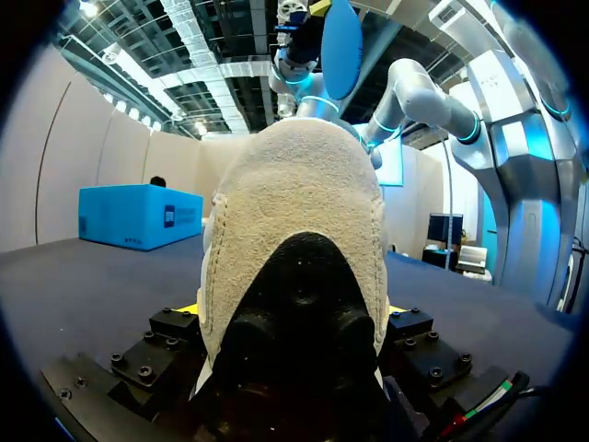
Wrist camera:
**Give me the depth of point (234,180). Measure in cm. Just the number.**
6.8

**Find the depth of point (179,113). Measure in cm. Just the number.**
472.6

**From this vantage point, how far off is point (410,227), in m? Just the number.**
2.180

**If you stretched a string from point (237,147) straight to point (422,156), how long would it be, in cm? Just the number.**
263.7

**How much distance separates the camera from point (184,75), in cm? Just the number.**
311.6

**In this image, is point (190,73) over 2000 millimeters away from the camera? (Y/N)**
Y

